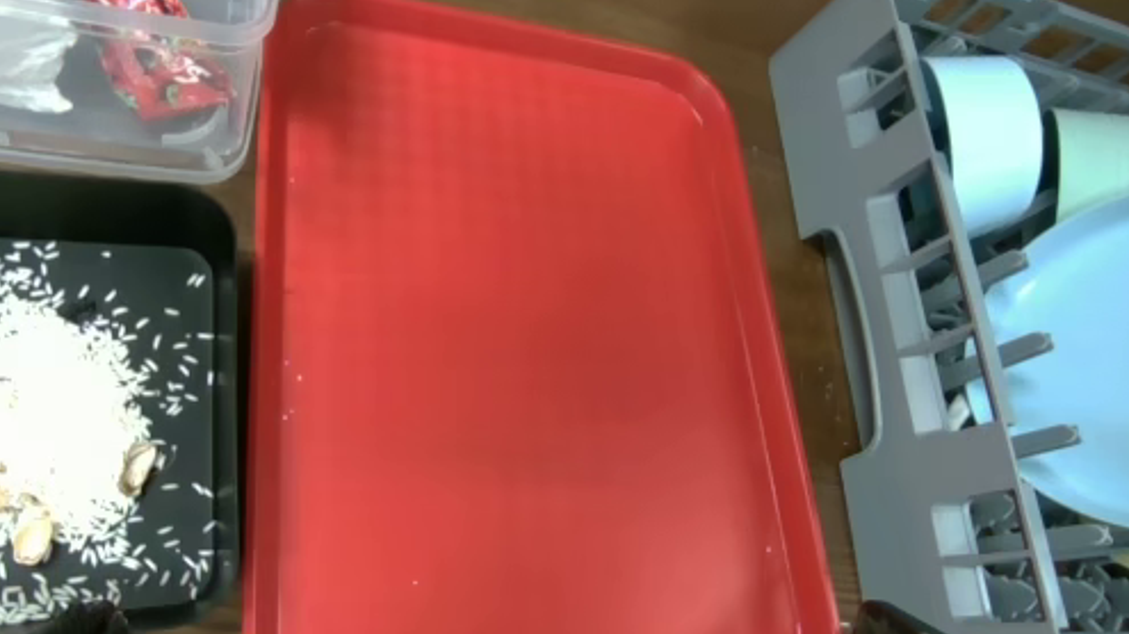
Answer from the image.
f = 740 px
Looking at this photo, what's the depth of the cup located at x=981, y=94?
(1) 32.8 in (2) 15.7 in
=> 2
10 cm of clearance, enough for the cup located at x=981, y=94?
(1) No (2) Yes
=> 2
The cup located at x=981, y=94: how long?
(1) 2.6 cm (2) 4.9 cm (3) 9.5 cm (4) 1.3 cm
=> 3
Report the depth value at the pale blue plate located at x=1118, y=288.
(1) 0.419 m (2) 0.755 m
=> 1
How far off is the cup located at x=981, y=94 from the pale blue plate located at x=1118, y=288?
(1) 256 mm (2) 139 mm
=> 2
